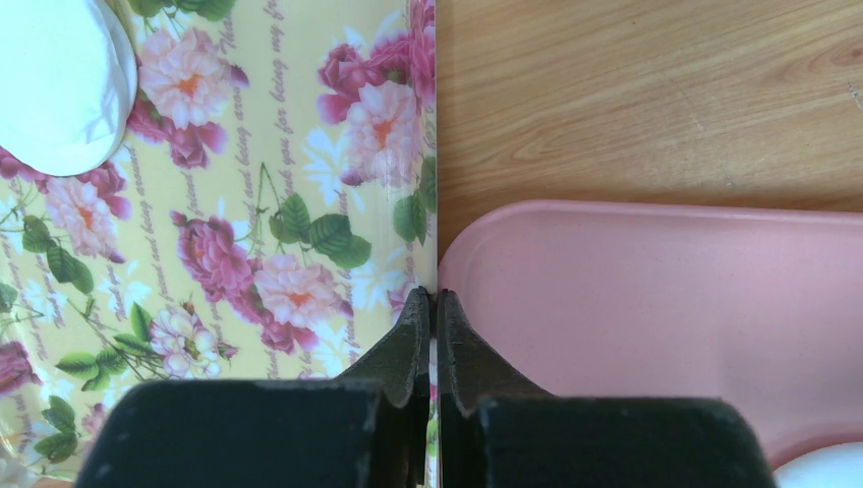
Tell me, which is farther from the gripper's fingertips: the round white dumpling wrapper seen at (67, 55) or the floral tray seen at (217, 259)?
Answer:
the round white dumpling wrapper
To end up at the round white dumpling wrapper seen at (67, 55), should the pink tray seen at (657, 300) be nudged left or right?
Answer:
left
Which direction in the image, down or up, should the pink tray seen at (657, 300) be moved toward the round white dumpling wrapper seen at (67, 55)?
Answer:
up
